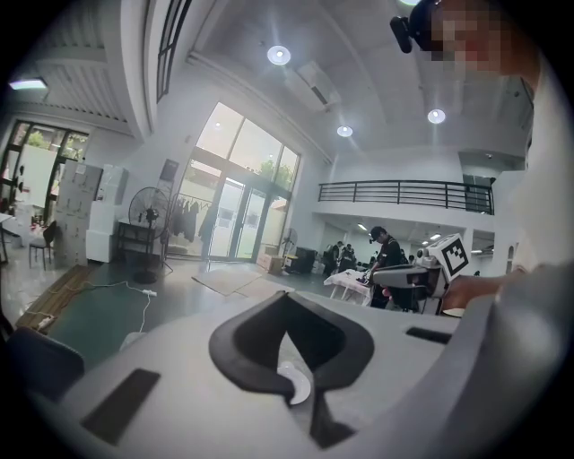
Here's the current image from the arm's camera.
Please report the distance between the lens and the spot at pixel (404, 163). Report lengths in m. 3.346
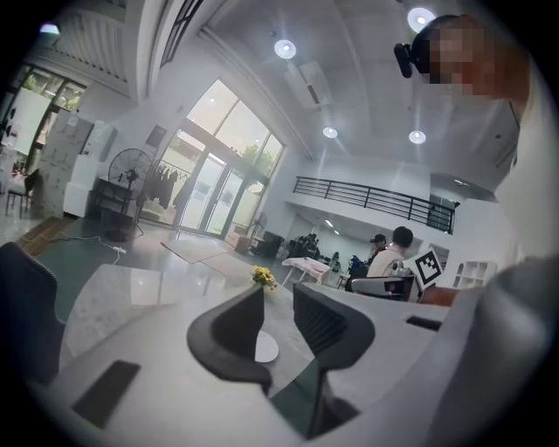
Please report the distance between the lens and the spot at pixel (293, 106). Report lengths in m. 3.756
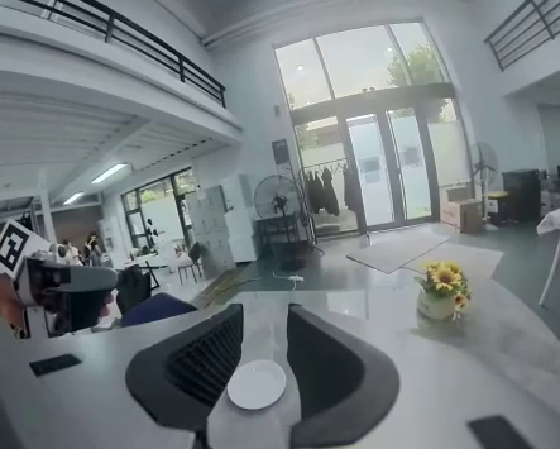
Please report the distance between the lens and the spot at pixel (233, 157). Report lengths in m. 3.639
